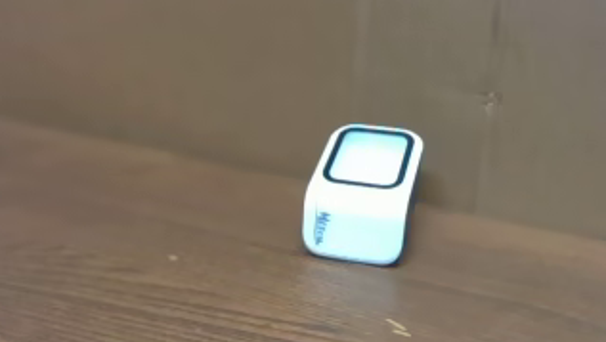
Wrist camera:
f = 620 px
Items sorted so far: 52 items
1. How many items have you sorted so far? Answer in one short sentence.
I have sorted 52 items so far.
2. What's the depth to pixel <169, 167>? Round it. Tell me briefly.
That's 77 centimetres.
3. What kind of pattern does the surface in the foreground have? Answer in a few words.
Wood grain
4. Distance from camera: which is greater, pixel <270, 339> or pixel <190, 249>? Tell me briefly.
Pixel <190, 249>, it's more distant.
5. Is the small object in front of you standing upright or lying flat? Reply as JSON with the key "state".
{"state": "upright"}
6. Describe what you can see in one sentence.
A small white and light blue object with a dark-rimmed, rounded window stands on a brown wood-grain surface in front of a plain brownish wall.
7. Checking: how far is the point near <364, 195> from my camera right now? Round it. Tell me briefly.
I'd estimate 53 centimetres.
